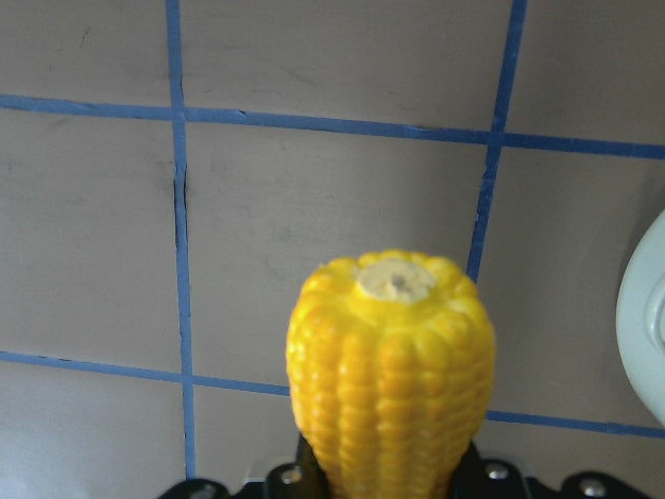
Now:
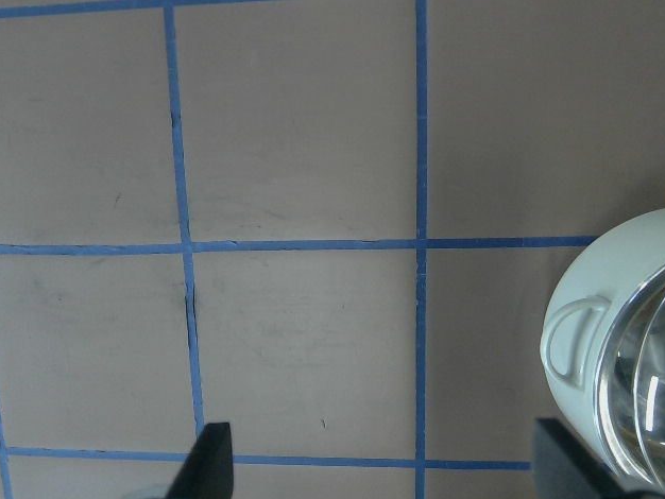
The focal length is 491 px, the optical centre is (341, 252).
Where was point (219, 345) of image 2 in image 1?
[215, 247]
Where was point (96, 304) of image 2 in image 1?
[56, 179]
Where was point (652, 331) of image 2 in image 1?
out of view
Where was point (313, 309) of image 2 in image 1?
[340, 213]
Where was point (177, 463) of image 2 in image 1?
[156, 382]
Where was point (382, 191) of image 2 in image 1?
[455, 58]
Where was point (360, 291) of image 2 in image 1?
[405, 195]
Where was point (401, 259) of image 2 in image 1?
[464, 157]
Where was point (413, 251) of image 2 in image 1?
[483, 147]
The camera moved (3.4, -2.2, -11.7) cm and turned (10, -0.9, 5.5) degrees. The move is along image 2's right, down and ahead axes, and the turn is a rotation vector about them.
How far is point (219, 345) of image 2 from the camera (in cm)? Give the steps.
Same point in image 1: (215, 247)
Lens distortion: small
With the camera's turn undone = (215, 247) rotated by (-10, 0.9, -5.5) degrees = (226, 345)
Parallax in x = 226 - 219 = 7 px, too small to triangulate
Estimated depth: about 52.1 cm
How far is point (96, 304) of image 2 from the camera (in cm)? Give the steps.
Same point in image 1: (56, 179)
Lens distortion: small
With the camera's turn undone = (56, 179) rotated by (-10, 0.9, -5.5) degrees = (66, 292)
Parallax in x = 66 - 96 = -30 px
Pixels from centre = 66 - 341 = -275 px
Depth = (focal length * move right - pixels from centre * move ahead) / parallax = (491 * 3.4 - (-275) * (-11.7)) / (-30) = (1669.4 - 3217.5) / (-30) = -1548.1 / (-30) = 51.6 cm
